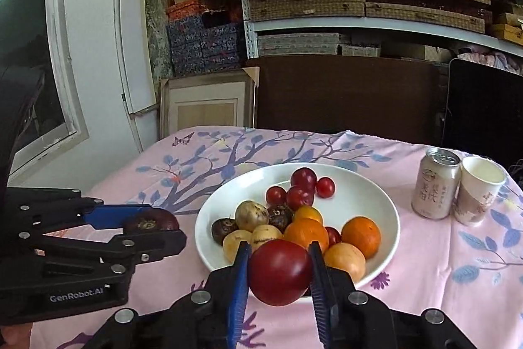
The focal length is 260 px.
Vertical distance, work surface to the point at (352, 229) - 4.2 centimetres
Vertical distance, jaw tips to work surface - 13.6 centimetres
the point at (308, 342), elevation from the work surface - 0.0 centimetres
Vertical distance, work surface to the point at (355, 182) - 2.1 centimetres
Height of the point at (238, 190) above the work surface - 1.9 centimetres
